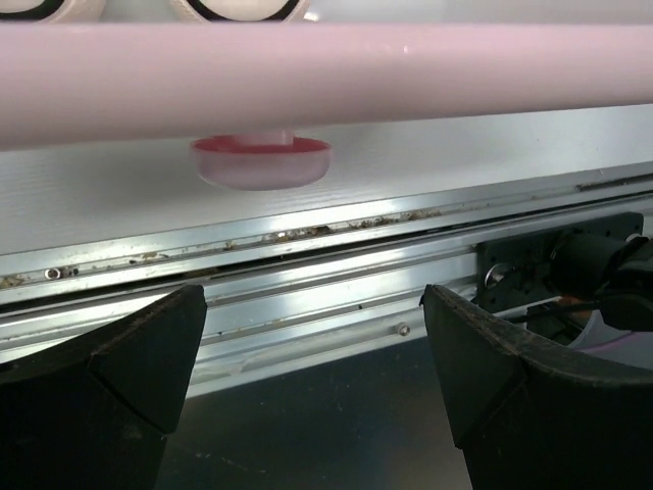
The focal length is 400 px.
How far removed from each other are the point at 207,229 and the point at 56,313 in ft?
0.378

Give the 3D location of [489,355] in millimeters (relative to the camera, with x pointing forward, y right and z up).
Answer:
(92, 37, -24)

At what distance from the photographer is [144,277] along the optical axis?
0.281m

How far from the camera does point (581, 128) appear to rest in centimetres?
36.7

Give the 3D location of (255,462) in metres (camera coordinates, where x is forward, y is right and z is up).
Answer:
(0.346, -0.064, -0.185)

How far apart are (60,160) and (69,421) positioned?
0.226m

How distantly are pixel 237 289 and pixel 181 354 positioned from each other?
0.177m

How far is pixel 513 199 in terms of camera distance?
36.3 cm

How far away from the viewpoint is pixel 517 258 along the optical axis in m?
0.373

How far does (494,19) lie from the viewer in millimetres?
313

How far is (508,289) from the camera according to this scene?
0.377 m

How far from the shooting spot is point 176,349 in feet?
0.404

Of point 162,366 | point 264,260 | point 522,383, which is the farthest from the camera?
point 264,260

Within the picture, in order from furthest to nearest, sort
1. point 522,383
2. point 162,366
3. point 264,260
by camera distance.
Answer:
1. point 264,260
2. point 162,366
3. point 522,383

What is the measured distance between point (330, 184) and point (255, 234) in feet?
0.223

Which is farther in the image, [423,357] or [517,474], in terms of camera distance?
[423,357]

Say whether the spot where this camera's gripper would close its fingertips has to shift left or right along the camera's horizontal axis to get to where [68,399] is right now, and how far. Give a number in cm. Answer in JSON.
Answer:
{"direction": "left", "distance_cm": 4.3}

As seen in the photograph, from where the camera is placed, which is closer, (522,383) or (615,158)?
(522,383)

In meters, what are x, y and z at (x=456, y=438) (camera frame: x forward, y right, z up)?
(0.118, 0.038, -0.056)

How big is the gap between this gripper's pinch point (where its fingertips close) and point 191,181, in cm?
16.5

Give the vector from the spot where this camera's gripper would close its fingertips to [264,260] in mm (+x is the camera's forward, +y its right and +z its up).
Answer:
(161, -44, 8)

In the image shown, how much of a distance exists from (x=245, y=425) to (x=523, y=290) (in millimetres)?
285

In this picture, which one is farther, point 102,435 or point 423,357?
point 423,357

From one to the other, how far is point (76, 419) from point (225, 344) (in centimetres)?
24.1

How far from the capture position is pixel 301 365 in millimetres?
337

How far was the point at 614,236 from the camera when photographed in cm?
40.4

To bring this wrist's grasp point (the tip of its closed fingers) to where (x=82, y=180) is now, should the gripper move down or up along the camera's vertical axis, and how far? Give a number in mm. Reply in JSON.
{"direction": "up", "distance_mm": 61}
